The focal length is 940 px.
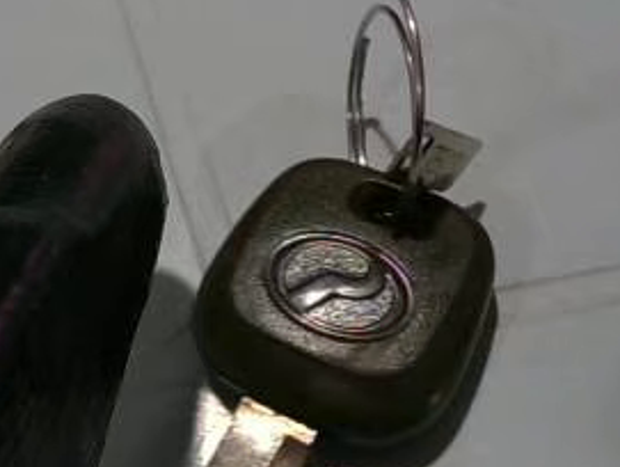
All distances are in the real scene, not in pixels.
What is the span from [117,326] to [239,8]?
0.082 m

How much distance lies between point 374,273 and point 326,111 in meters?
0.043

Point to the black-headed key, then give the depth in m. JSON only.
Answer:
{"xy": [339, 310], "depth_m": 0.106}

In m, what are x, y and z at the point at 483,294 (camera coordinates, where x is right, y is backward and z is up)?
(0.020, -0.111, -0.007)

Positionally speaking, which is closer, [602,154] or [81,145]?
[81,145]

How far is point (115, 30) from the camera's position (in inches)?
6.10

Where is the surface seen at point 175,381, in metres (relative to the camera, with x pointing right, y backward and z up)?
(-0.016, -0.120, -0.018)

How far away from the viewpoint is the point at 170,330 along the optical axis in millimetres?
124

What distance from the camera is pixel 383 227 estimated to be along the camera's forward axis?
112mm

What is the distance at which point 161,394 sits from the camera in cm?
11.9

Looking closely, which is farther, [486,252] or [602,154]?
[602,154]

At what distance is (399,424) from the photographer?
105 mm

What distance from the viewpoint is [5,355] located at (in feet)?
0.221

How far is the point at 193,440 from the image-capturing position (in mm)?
115

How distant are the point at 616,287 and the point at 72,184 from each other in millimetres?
76

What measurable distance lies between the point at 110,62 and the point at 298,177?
0.162 feet

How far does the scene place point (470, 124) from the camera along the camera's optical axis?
0.142 meters

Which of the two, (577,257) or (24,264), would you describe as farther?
(577,257)
